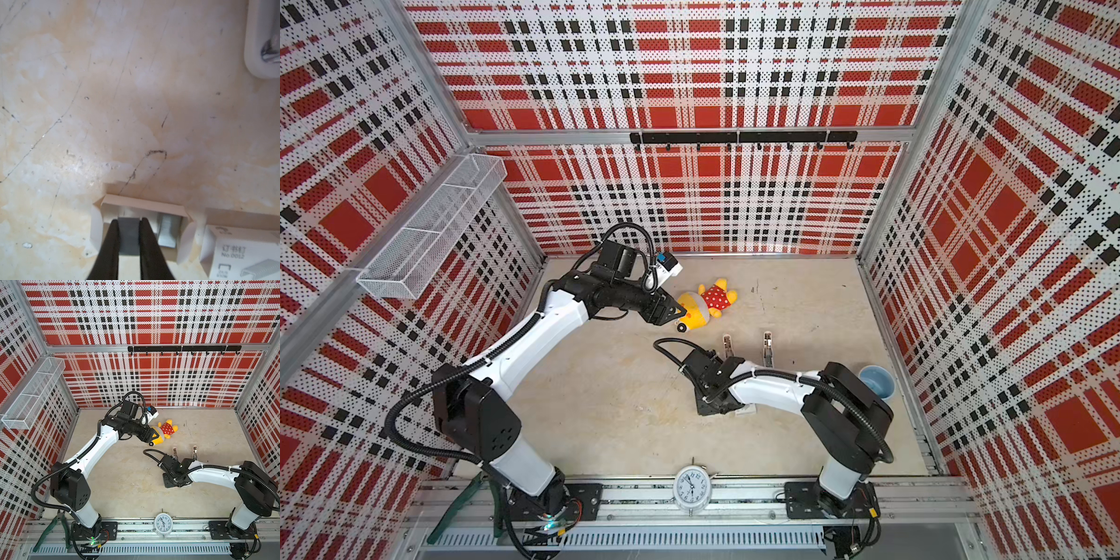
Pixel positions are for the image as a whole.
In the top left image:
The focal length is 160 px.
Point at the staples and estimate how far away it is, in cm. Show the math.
Location: (127, 237)
Edge pixels: (128, 256), (128, 217)
Size in pixels = 256 - 217 = 39 px
Real size ≈ 2.1 cm
Distance = focal length * real size / size in pixels = 160 * 2.1 / 39 = 8.6 cm
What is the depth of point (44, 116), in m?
0.103
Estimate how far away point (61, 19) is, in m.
0.090
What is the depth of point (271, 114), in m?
0.091
